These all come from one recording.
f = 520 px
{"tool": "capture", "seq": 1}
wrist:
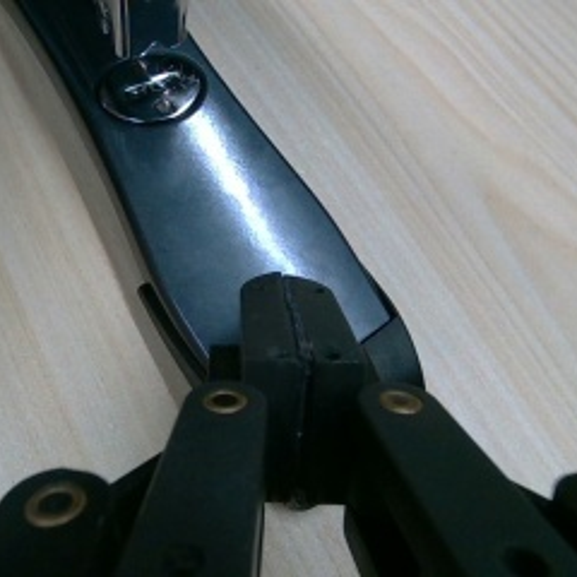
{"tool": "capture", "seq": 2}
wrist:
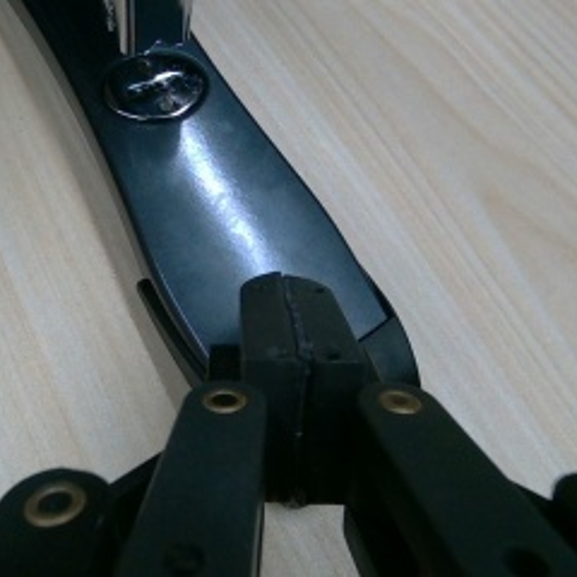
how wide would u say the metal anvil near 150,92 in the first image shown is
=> 28 millimetres
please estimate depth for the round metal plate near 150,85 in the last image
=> 136 millimetres
